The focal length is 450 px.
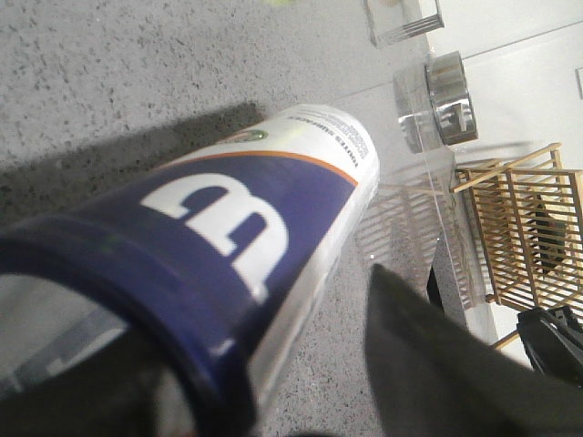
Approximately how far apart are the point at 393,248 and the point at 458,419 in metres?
0.496

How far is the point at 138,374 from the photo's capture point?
70 mm

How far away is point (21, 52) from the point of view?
143 mm

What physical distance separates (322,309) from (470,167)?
1.128 m

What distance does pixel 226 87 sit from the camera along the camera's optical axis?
10.06 inches

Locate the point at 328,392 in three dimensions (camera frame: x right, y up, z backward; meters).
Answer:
(0.025, -0.131, -0.307)

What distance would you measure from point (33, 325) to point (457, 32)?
1.384 m

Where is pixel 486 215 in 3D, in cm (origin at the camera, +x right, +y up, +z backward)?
(55.8, -4.3, -129.5)

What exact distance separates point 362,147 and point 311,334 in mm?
145

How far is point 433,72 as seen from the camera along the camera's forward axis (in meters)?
1.133

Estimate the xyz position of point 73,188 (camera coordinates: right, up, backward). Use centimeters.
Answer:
(-7.4, 0.4, -15.2)

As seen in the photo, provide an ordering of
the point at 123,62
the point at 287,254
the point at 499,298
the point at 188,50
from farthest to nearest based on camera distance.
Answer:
the point at 499,298 > the point at 188,50 > the point at 123,62 > the point at 287,254

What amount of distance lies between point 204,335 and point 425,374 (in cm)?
3.9

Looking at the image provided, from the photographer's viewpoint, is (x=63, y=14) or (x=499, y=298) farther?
(x=499, y=298)

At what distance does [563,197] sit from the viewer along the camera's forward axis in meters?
1.081

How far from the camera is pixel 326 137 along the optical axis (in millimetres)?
186

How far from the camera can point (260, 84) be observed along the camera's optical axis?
29.7 centimetres

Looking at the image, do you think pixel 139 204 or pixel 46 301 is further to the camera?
pixel 46 301

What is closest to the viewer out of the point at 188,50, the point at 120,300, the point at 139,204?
the point at 120,300

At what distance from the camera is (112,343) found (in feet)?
0.267

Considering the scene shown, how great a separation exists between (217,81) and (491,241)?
4.090 ft

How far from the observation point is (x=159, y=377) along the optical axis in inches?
2.89

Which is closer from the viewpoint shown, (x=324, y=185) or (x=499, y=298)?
(x=324, y=185)
